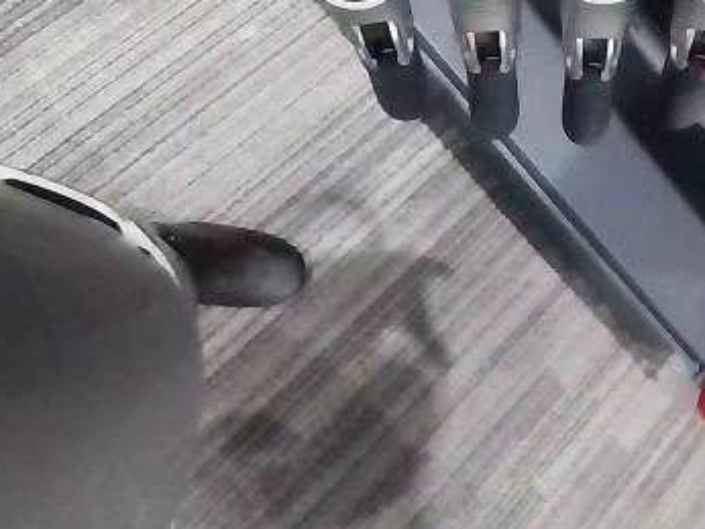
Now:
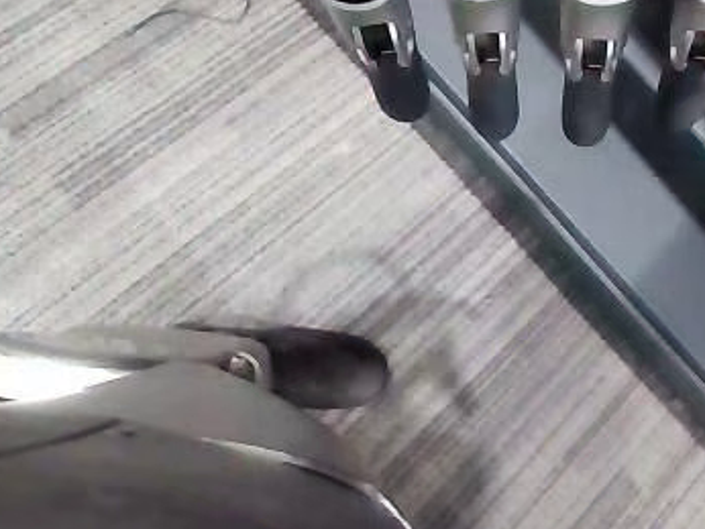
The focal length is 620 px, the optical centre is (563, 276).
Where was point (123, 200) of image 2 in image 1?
[5, 80]
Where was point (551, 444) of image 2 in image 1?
[476, 345]
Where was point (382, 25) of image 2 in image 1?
on the gripper
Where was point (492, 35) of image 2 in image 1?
on the gripper
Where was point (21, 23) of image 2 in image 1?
out of view
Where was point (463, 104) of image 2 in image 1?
out of view
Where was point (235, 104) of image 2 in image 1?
out of view
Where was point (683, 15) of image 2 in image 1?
on the gripper
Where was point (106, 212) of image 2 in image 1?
out of view
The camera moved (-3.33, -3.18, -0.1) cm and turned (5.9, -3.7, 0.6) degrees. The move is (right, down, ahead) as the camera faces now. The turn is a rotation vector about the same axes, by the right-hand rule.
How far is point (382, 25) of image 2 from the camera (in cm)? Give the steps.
Match in image 1: it moves with the camera, so can't triangulate
Depth by eye ≈ 12.5 cm
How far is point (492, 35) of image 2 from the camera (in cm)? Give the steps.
Match in image 1: it moves with the camera, so can't triangulate
Depth by eye ≈ 13.8 cm
